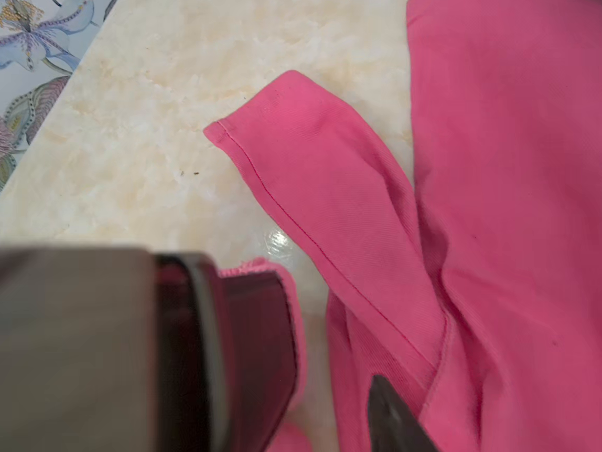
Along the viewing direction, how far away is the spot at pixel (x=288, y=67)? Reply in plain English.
In camera coordinates, the spot at pixel (x=288, y=67) has a depth of 0.354 meters.

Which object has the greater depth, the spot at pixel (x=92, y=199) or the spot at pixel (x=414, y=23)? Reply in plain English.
Of the spot at pixel (x=92, y=199) and the spot at pixel (x=414, y=23), the camera is farther from the spot at pixel (x=92, y=199).

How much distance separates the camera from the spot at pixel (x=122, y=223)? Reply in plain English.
Relative to the camera, the spot at pixel (x=122, y=223) sits at a depth of 0.385 meters.

